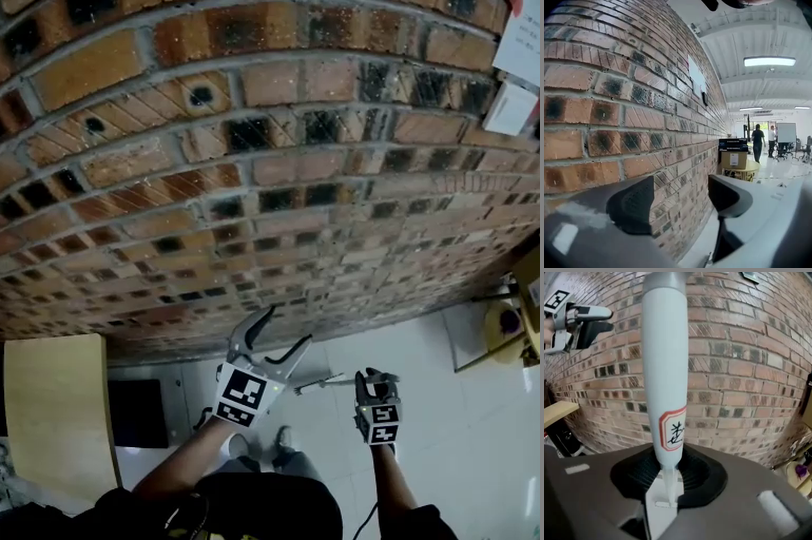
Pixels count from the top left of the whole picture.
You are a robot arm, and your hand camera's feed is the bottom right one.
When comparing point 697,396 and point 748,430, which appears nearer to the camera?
point 697,396

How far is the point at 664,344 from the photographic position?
39 millimetres

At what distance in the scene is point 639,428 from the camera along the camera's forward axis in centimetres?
41.8

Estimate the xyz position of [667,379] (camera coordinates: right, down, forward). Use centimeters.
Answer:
(-0.6, -1.5, 4.8)

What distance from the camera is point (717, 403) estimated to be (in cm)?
32.3

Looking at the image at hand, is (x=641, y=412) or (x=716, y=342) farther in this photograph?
(x=641, y=412)

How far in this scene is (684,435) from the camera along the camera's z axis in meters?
0.405

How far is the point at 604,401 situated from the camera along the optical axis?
1.225ft

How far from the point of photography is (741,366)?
25.3 cm

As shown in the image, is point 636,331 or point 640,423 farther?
point 640,423

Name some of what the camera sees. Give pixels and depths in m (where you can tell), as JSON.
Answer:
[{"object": "white label", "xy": [673, 426]}, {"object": "broom", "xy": [664, 370], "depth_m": 0.045}]

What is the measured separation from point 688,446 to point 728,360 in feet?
1.005

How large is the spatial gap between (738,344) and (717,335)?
84mm

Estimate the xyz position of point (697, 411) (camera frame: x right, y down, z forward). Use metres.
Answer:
(0.078, 0.021, 0.344)

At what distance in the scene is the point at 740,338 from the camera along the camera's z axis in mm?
212

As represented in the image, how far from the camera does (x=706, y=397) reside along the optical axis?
315mm

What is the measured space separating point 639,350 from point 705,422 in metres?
0.394

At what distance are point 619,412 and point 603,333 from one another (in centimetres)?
40.3
